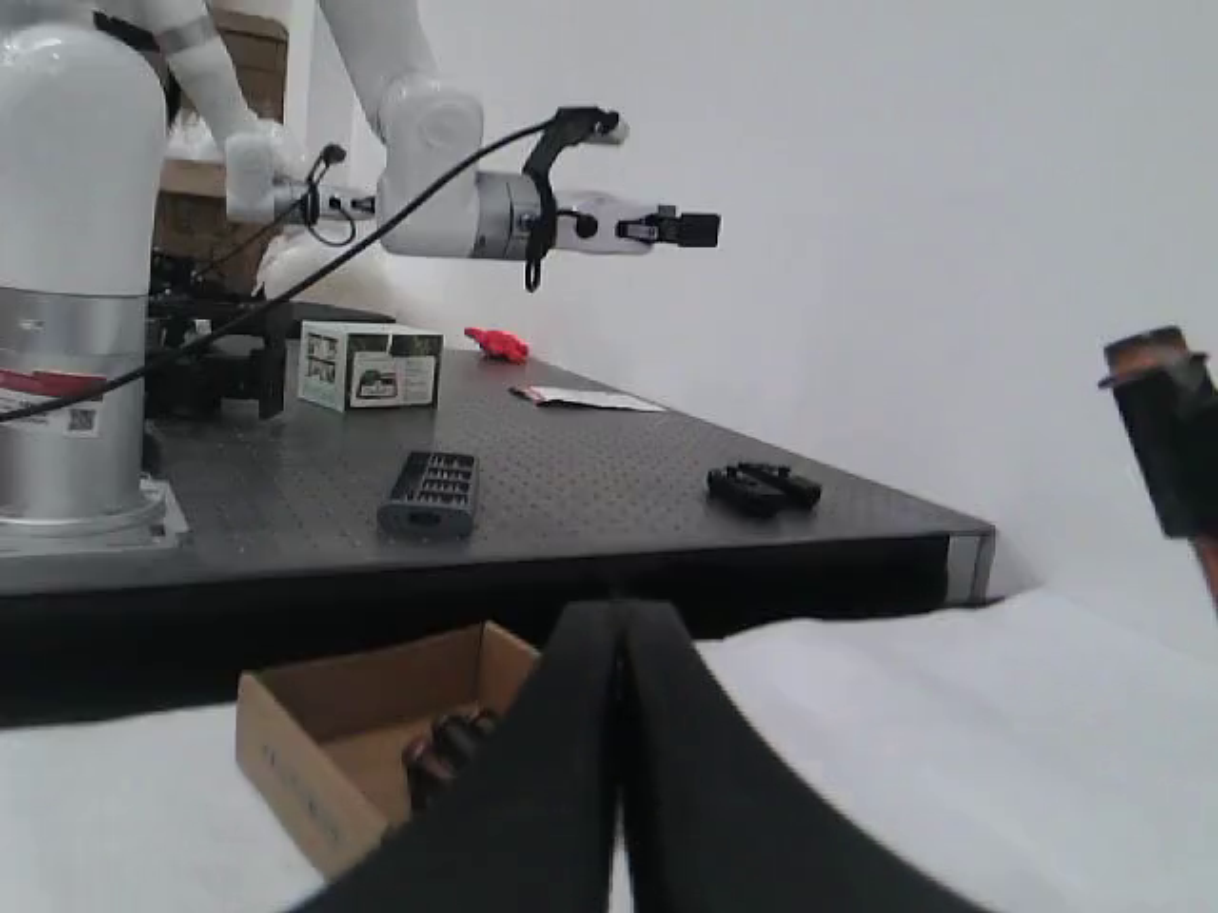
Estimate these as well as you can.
[request] If the robot turns its camera a little to the right, does the small printed box located at 356,366 move toward the middle of the view?
[reply] no
[request] If you guide a person facing the camera toward the cardboard box located at 328,727 by clock directions, with 12 straight ahead, is it closer to 9 o'clock or 3 o'clock?
[reply] 3 o'clock
